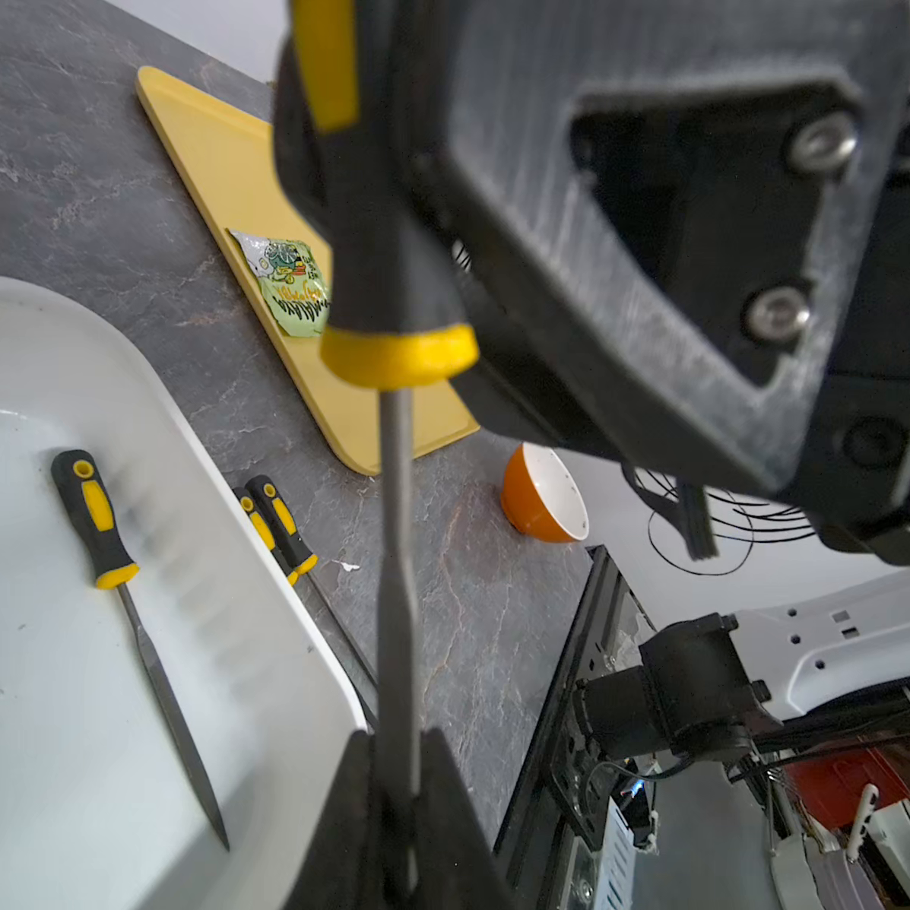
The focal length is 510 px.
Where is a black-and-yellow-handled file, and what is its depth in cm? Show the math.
Pixel: (77, 477)
Opposite edges: (65, 452), (120, 584)
Apparent span = √((120 − 65)² + (584 − 452)²) = 143 px
Real span ≈ 6.0 cm
Depth = focal length × real span ÷ apparent span = 510 × 6.0 ÷ 143 = 21.4 cm
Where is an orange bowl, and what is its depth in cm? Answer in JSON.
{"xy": [533, 505], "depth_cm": 52.2}
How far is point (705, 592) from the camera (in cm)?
69.3
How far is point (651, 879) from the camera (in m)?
0.424
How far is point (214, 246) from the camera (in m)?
0.406
